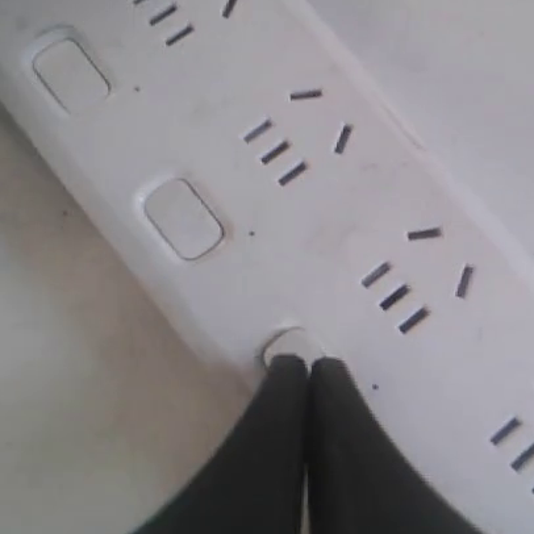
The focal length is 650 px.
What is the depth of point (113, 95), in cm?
14.6
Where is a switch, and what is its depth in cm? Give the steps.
Location: (186, 220)
Edges: (157, 187), (209, 251)
Size in the image = sqrt((209 - 157)^2 + (251 - 187)^2) = 82 px
True size: about 1.8 cm
Depth = focal length * true size / size in the image = 650 * 1.8 / 82 = 14.3 cm
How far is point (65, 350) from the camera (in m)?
0.16
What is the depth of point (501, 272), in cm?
14.1
